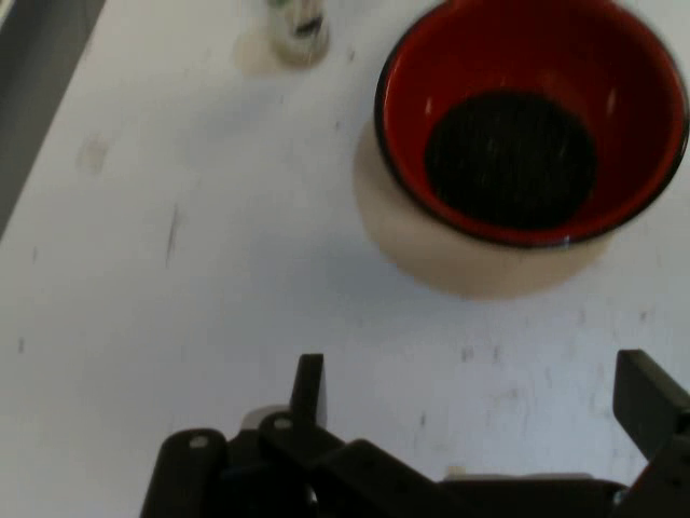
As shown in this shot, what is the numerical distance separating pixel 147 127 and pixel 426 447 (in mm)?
267

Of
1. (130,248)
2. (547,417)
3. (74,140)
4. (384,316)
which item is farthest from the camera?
(74,140)

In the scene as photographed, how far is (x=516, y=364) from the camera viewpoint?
1.136 feet

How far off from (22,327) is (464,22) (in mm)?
310

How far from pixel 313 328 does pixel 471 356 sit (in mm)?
88

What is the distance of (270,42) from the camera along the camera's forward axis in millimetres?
443

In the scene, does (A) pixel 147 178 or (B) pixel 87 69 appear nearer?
(A) pixel 147 178

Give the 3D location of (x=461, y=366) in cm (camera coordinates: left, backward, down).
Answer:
(-6.3, -34.9, 5.7)

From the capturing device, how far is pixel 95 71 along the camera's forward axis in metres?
0.450

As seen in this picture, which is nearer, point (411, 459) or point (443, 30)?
point (411, 459)

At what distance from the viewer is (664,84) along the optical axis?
0.350 m

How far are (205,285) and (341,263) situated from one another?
8.1 centimetres

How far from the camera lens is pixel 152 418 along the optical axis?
358mm

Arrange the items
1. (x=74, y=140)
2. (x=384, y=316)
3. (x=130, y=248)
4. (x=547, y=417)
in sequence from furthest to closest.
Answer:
(x=74, y=140) > (x=130, y=248) > (x=384, y=316) > (x=547, y=417)

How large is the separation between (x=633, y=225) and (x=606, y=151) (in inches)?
1.81

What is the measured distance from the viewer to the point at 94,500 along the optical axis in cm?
34.4

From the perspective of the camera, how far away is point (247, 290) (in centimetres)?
37.9

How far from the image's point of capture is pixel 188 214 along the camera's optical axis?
0.402 m

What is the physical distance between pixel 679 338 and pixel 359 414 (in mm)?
171

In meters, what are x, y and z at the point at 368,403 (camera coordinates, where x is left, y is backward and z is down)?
(-0.013, -0.347, 0.076)

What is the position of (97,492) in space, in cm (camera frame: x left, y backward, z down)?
(13.0, -34.6, 12.2)

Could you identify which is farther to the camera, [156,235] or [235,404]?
[156,235]

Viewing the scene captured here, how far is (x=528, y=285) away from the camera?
361 millimetres
